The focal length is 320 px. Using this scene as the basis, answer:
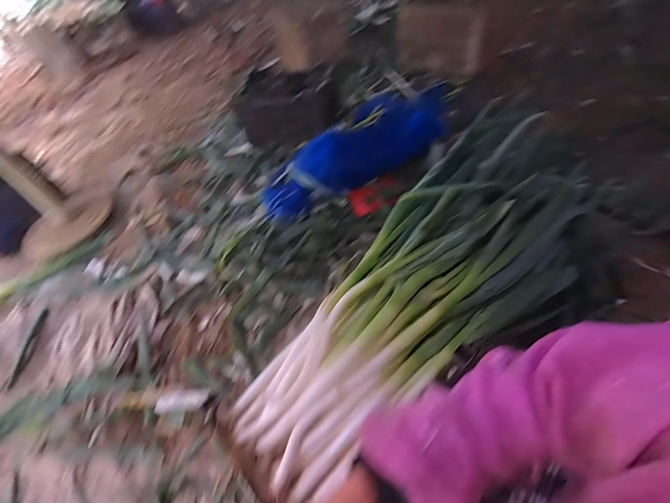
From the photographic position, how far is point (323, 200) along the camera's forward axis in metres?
1.23

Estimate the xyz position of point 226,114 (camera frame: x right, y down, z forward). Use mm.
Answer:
(-598, -749, 1756)

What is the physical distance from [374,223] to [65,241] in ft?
4.34

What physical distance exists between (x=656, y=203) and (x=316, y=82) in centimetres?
148.7

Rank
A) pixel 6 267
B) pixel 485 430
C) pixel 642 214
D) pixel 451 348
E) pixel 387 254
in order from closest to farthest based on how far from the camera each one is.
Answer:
pixel 485 430, pixel 451 348, pixel 387 254, pixel 642 214, pixel 6 267

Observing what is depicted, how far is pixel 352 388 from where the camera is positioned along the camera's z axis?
573mm

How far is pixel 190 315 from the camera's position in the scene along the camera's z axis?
109.0 centimetres

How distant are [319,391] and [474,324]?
1.002ft

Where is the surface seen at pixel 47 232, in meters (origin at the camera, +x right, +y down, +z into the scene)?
(-1.268, -0.084, 1.394)

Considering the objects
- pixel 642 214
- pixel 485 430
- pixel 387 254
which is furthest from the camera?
pixel 642 214

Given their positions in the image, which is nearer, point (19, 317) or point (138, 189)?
point (19, 317)

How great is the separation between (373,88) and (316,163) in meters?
0.86

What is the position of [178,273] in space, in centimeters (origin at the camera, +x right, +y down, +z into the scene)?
(-59.3, 8.5, 119.6)

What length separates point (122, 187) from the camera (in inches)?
62.07

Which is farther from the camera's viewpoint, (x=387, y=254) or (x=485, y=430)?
(x=387, y=254)

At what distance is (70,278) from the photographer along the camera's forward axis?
1216 millimetres

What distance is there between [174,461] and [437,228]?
2.856 ft

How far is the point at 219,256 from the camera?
1.16 m

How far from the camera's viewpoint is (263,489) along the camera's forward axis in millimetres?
490

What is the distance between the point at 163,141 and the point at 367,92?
4.213 ft

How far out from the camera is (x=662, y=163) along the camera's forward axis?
1.35 m

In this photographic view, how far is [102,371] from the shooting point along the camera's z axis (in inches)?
37.98

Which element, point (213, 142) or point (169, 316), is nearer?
point (169, 316)
